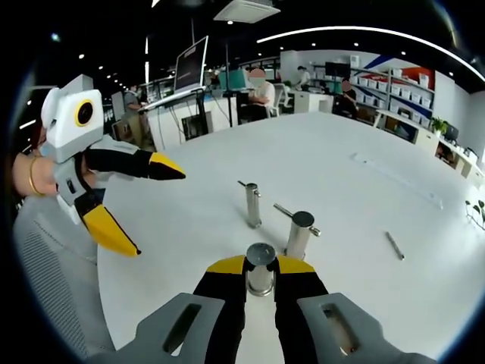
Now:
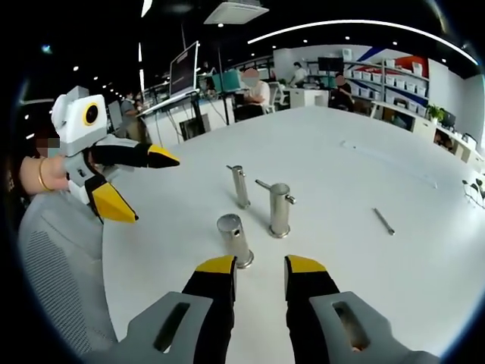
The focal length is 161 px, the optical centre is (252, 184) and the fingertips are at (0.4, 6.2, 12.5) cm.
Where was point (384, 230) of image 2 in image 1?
[394, 255]
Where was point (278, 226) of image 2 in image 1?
[294, 252]
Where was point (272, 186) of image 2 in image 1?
[294, 214]
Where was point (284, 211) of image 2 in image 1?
[304, 240]
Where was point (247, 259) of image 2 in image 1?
[267, 287]
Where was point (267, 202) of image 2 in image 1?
[286, 228]
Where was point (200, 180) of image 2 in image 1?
[205, 190]
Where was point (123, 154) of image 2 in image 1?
[121, 161]
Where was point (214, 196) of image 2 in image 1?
[222, 210]
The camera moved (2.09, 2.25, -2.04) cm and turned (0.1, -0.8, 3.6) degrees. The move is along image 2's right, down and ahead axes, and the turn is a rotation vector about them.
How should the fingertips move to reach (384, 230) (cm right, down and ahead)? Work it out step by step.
Match in image 1: (394, 255)
Lens distortion: too large to triangulate
Depth ≈ 15.4 cm
Right of the camera ≈ 17.6 cm
Down from the camera ≈ 6.0 cm
Offset = (right, down, depth) - fingertips = (17.6, 6.0, 15.4) - (0.4, 6.2, 12.5) = (17.2, -0.2, 2.9) cm
Is that point where the fingertips would close? no
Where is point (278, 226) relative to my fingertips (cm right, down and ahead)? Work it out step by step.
Match in image 1: (294, 252)
Lens distortion: too large to triangulate
Depth ≈ 16.8 cm
Right of the camera = (x - centre x) × depth / focal length = (278 - 252) × 16.8 / 161 = 2.7 cm
Down from the camera = (y - centre y) × depth / focal length = (226 - 184) × 16.8 / 161 = 4.4 cm
Offset = (right, down, depth) - fingertips = (2.7, 4.4, 16.8) - (0.4, 6.2, 12.5) = (2.3, -1.8, 4.3) cm
Is that point where the fingertips would close? no
